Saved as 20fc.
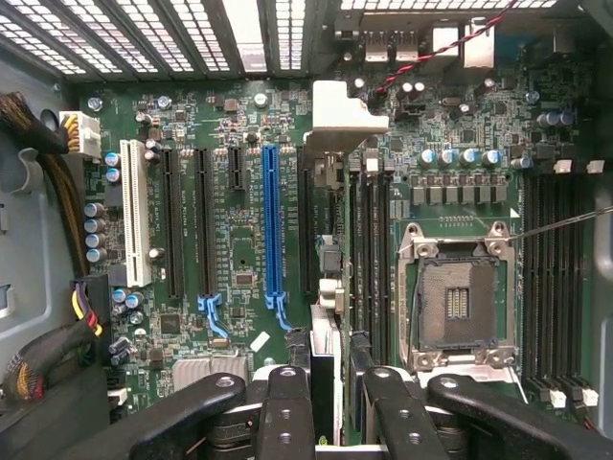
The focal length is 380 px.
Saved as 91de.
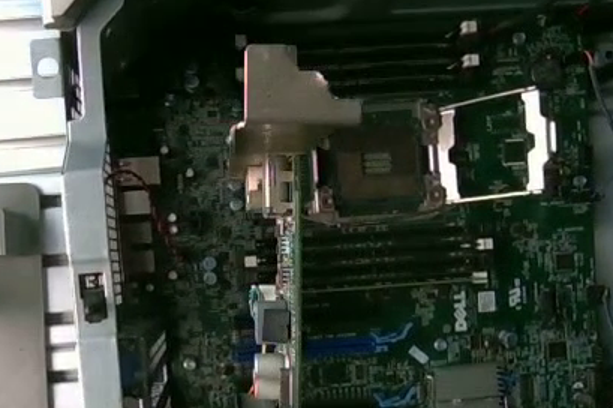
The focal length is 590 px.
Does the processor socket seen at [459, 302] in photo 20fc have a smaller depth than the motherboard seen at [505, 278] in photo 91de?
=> Yes
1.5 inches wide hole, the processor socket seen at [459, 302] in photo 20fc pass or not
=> No
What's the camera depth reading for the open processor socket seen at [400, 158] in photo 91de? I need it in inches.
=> 15 inches
